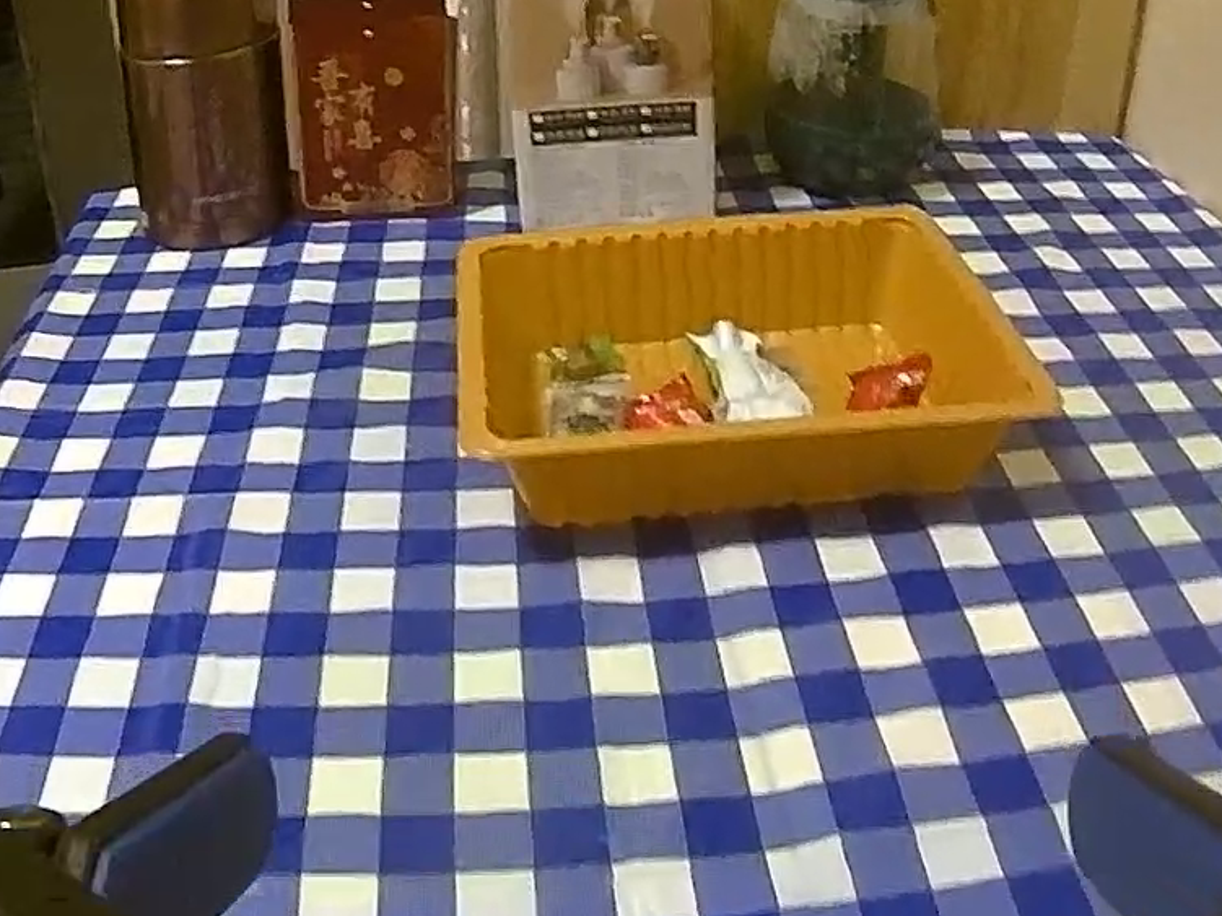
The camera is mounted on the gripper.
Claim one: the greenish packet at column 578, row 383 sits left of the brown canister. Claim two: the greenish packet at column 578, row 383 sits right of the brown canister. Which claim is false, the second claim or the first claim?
the first claim
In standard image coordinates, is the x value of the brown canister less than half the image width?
yes
